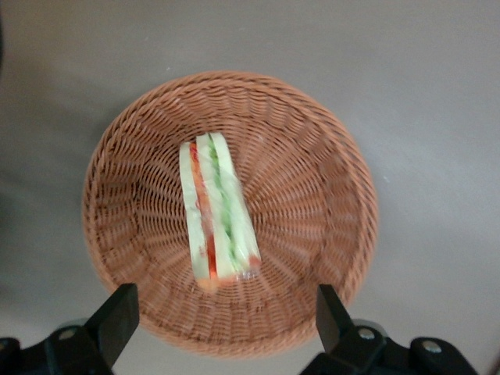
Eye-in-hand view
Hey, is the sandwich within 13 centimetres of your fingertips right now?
yep
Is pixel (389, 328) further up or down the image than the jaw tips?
down
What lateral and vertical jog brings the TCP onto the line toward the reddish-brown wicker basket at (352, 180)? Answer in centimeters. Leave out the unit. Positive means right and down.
(10.5, -4.3)
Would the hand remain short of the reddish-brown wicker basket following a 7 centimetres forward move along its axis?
yep
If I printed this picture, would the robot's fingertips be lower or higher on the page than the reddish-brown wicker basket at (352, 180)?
lower
